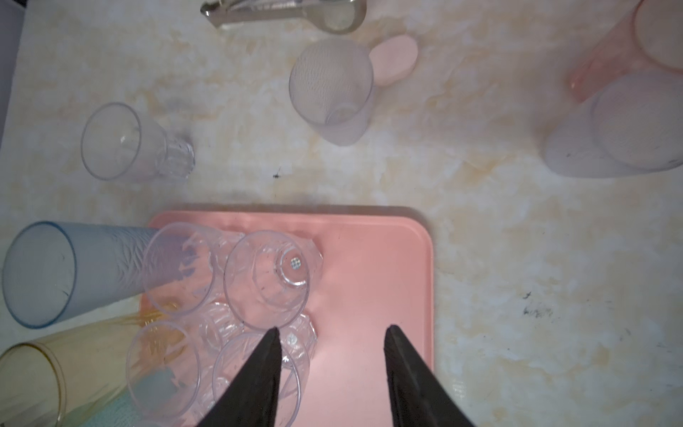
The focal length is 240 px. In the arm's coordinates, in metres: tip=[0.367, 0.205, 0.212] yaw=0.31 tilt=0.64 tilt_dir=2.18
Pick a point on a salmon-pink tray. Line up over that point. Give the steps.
Salmon-pink tray: pixel (373, 291)
Spot straight below the gripper: (365, 272)
Error right in the picture ≈ 0.008 m
Error up in the picture ≈ -0.020 m
Picture right, in the arm's axes = (cos(yaw), sin(yaw)) = (cos(0.31), sin(0.31)) = (0.952, 0.305)
Picture up, in the arm's axes = (-sin(yaw), cos(yaw)) = (-0.305, 0.952)
Move = error right × picture right + error up × picture up = 0.008 × (0.952, 0.305) + (-0.020) × (-0.305, 0.952) = (0.014, -0.017) m
New position = tip + move = (0.367, 0.205) + (0.014, -0.017) = (0.381, 0.188) m
Distance to move = √(0.014² + (-0.017)²) = 0.022 m
Lined up before moving (within 0.02 m)? 0.022 ≥ 0.02, so no
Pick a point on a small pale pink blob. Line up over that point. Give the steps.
Small pale pink blob: pixel (395, 54)
Spot straight below the gripper: (365, 272)
Error right in the picture ≈ 0.042 m
Error up in the picture ≈ 0.234 m
Picture right, in the arm's axes = (cos(yaw), sin(yaw)) = (cos(0.31), sin(0.31)) = (0.952, 0.305)
Picture up, in the arm's axes = (-sin(yaw), cos(yaw)) = (-0.305, 0.952)
Move = error right × picture right + error up × picture up = 0.042 × (0.952, 0.305) + 0.234 × (-0.305, 0.952) = (-0.031, 0.236) m
New position = tip + move = (0.367, 0.205) + (-0.031, 0.236) = (0.336, 0.441) m
Distance to move = √((-0.031)² + 0.236²) = 0.238 m
Lined up before moving (within 0.02 m)? 0.238 ≥ 0.02, so no
